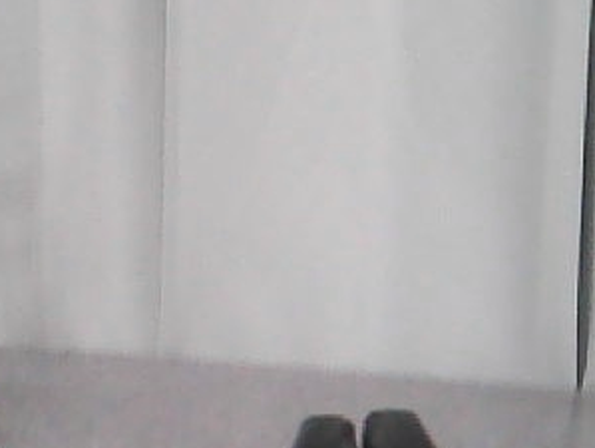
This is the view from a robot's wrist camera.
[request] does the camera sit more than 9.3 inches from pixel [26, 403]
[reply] Yep
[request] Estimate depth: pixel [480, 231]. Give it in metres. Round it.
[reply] It's about 0.61 metres away.
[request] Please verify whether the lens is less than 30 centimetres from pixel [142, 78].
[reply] Nope
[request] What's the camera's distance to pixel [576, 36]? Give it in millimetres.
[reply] 568 millimetres from the camera.
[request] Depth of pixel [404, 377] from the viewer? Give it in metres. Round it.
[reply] 0.63 metres from the camera.
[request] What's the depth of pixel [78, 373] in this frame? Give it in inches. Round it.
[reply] The camera is 23 inches from pixel [78, 373].
